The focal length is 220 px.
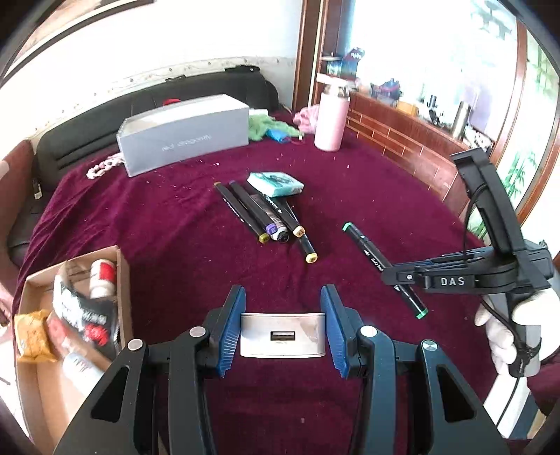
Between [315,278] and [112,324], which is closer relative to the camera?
[112,324]

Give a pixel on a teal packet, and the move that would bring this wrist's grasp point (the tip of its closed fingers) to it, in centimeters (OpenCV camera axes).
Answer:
(277, 183), offset (-0.6, -11.4, 18.3)

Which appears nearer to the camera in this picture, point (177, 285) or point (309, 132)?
point (177, 285)

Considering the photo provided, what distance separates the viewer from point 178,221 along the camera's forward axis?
0.951 ft

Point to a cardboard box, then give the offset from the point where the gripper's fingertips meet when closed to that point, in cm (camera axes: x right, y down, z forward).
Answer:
(123, 277), offset (-17.5, 1.0, 5.8)

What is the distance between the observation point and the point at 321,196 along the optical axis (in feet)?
1.171

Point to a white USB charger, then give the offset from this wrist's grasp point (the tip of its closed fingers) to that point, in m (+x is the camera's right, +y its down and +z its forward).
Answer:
(283, 335), offset (0.001, 0.012, -0.036)

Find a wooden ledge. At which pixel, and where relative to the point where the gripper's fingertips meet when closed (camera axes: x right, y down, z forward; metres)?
(402, 119), offset (0.576, -0.587, 0.658)

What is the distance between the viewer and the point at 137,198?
0.316 m

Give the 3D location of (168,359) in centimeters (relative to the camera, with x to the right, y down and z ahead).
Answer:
(-4.2, 4.6, 6.2)

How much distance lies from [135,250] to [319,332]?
269 mm

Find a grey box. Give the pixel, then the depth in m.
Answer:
(186, 135), 0.373 m

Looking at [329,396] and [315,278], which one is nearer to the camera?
[329,396]

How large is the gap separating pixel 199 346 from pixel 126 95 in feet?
5.303

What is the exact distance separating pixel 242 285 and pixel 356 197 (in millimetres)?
255

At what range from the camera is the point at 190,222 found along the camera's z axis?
0.291 metres

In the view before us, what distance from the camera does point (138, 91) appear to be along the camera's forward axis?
93.1 cm

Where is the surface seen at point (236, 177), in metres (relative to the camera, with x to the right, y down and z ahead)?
(-0.081, -0.107, 0.376)

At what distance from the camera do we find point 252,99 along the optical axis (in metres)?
1.288

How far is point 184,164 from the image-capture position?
15.70 inches

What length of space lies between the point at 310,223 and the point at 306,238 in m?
0.047

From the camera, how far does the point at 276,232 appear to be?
26.7 centimetres
